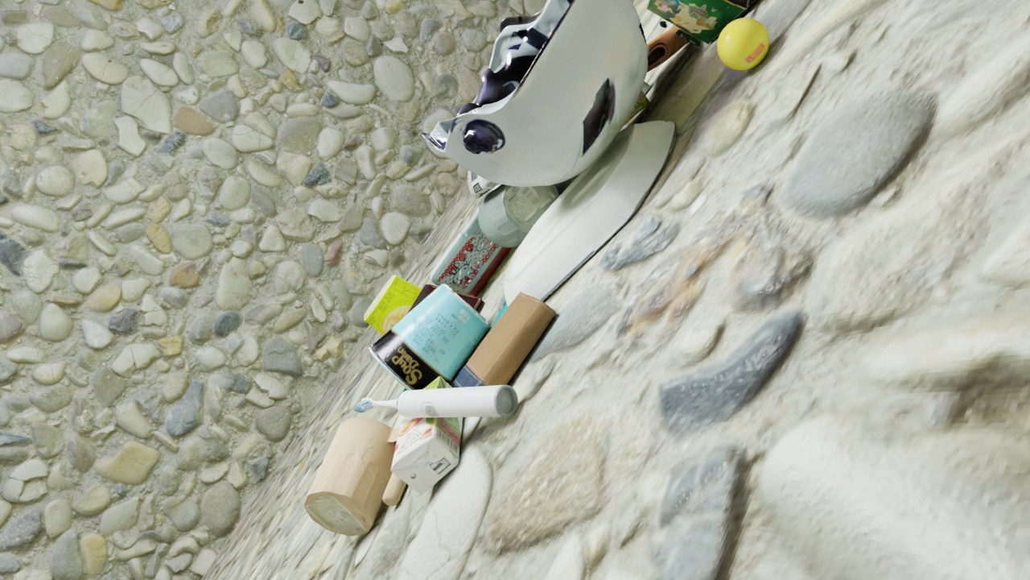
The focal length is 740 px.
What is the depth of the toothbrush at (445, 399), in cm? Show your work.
Opposite edges: (358, 403), (518, 401)
Real size parallel to the image plane ≈ 14.7 cm
Size in pixels = sqrt((518 - 358)^2 + (403 - 401)^2) = 160 px
Depth = focal length * real size / size in pixels = 740 * 14.7 / 160 = 68.0 cm
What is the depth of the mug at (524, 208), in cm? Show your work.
Opposite edges: (573, 177), (514, 247)
Real size parallel to the image plane ≈ 12.0 cm
Size in pixels = sqrt((573 - 514)^2 + (247 - 177)^2) = 92 px
Depth = focal length * real size / size in pixels = 740 * 12.0 / 92 = 96.5 cm
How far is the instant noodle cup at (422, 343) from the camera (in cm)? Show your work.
Opposite edges: (395, 378), (470, 304)
Real size parallel to the image plane ≈ 12.7 cm
Size in pixels = sqrt((470 - 395)^2 + (378 - 304)^2) = 105 px
Depth = focal length * real size / size in pixels = 740 * 12.7 / 105 = 89.5 cm
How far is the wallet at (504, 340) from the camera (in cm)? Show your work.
Opposite edges: (537, 299), (474, 386)
Real size parallel to the image plane ≈ 10.2 cm
Size in pixels = sqrt((537 - 474)^2 + (386 - 299)^2) = 107 px
Depth = focal length * real size / size in pixels = 740 * 10.2 / 107 = 70.5 cm
